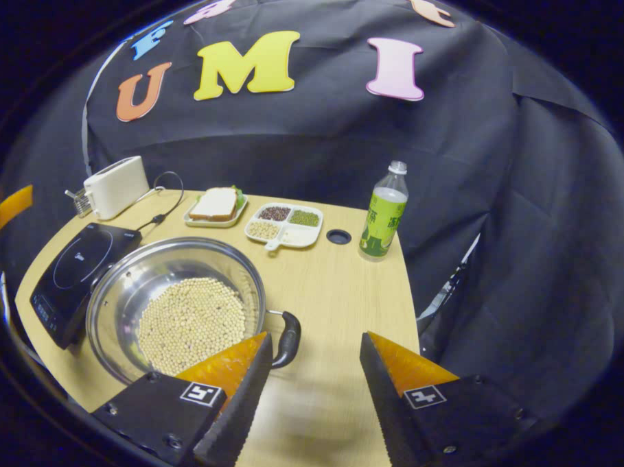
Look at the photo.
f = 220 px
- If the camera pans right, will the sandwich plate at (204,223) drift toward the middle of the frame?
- No
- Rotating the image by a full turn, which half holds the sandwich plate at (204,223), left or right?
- Left
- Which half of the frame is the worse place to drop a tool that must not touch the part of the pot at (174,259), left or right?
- Left
